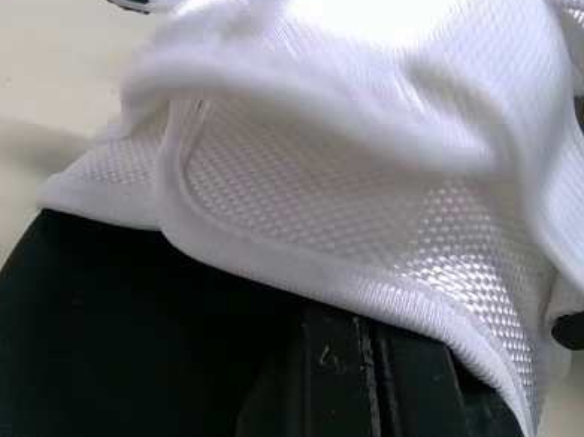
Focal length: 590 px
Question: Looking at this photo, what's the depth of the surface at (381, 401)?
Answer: 6.0cm

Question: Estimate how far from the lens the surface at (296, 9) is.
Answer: 7.4cm

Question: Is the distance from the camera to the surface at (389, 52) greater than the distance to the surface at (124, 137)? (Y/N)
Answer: N

